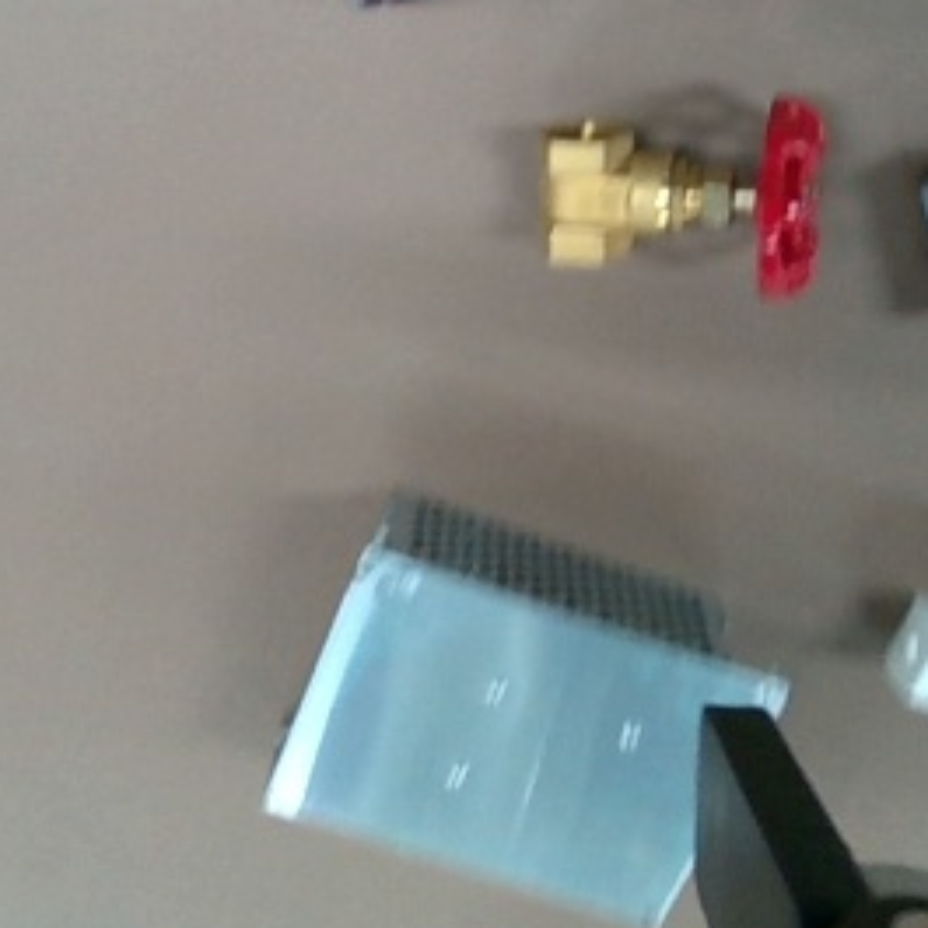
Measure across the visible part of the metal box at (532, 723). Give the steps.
Real span ≈ 10.4 cm
Edge pixels: (481, 873), (591, 555)
Apparent span = √((591 − 481)² + (873 − 555)²) = 336 px
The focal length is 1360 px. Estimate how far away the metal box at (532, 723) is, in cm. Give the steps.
Depth = focal length × real span ÷ apparent span = 1360 × 10.4 ÷ 336 = 42.1 cm
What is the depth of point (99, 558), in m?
0.43
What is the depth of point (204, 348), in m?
0.41
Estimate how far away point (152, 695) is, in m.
0.45
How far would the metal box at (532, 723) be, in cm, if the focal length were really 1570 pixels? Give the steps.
Depth = focal length × real span ÷ apparent span = 1570 × 10.4 ÷ 336 = 48.6 cm
